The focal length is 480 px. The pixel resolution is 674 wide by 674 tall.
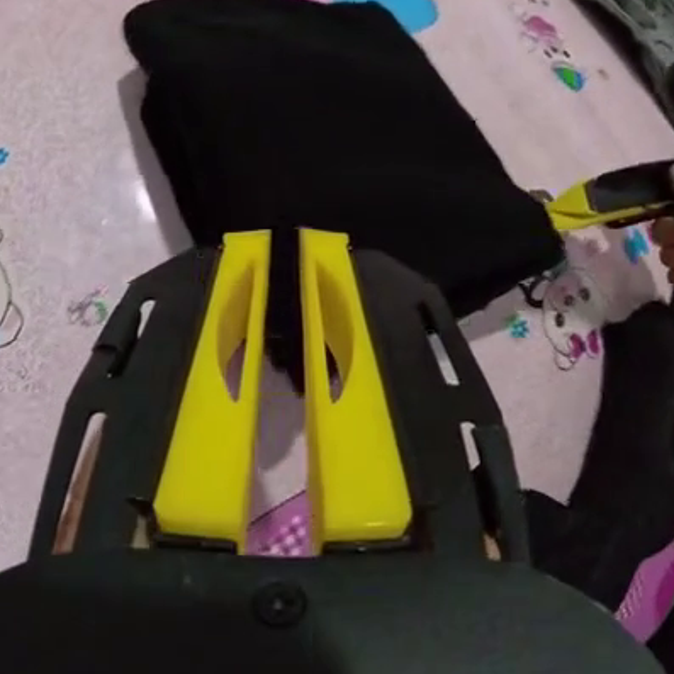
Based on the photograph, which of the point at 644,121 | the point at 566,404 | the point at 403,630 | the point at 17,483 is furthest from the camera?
the point at 644,121

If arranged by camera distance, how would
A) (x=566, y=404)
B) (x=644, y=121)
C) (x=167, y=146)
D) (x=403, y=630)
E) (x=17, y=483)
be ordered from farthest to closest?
1. (x=644, y=121)
2. (x=566, y=404)
3. (x=167, y=146)
4. (x=17, y=483)
5. (x=403, y=630)

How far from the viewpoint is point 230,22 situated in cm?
32.7

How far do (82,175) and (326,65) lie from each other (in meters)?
0.219

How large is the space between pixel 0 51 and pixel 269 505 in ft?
1.484

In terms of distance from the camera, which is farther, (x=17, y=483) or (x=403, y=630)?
(x=17, y=483)

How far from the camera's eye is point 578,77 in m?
0.610

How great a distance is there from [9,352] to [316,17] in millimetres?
384

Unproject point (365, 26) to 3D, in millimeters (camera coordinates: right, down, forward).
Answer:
(35, -286, 384)

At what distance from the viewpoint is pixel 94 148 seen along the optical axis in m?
0.331

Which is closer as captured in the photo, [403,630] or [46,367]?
[403,630]

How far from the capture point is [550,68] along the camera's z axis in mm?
584

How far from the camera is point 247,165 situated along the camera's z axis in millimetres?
301

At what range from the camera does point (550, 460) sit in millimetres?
464

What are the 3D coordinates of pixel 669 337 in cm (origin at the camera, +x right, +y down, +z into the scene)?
(34.8, 1.6, 44.0)

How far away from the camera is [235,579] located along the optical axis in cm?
5.6

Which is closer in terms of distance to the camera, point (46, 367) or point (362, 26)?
point (46, 367)

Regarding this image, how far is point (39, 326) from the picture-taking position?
30.2 cm

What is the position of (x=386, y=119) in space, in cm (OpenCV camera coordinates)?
(4.3, -17.0, 35.3)

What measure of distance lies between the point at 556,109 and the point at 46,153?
61.4cm

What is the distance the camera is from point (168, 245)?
347 mm

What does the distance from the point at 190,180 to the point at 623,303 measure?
524 mm

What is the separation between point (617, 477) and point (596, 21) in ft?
2.532
